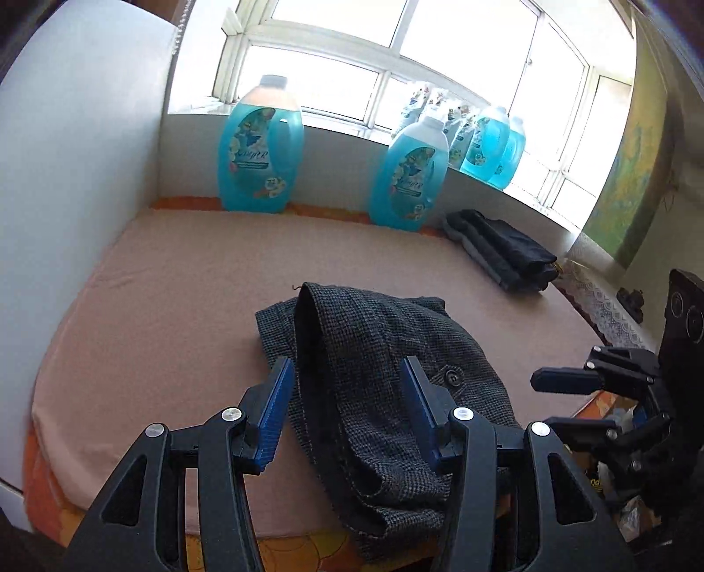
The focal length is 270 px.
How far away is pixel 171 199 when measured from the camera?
1.434 feet

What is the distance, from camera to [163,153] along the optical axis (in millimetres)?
384

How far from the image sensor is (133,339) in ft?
0.64

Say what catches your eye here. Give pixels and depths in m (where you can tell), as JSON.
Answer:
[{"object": "pink sheet", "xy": [176, 286], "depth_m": 0.266}, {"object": "white panel", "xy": [78, 175]}]

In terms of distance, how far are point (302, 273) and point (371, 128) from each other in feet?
3.35

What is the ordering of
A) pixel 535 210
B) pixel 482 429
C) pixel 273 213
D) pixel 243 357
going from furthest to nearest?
pixel 535 210 → pixel 273 213 → pixel 243 357 → pixel 482 429

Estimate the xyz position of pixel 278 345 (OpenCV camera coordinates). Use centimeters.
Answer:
(-5.9, 4.5, 22.2)

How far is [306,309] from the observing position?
212 mm

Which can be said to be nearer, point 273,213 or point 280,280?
point 280,280

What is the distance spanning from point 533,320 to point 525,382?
0.21 meters

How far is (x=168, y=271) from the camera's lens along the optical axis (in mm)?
279

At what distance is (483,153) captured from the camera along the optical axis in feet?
2.18

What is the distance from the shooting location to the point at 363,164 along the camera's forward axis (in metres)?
0.53

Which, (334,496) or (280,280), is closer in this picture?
(334,496)

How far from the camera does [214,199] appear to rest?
1.565ft

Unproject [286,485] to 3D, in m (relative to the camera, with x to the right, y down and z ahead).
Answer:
(-0.043, 0.138, 0.154)

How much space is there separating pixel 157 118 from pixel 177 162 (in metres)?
0.11

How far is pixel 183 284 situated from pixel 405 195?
17.59 inches
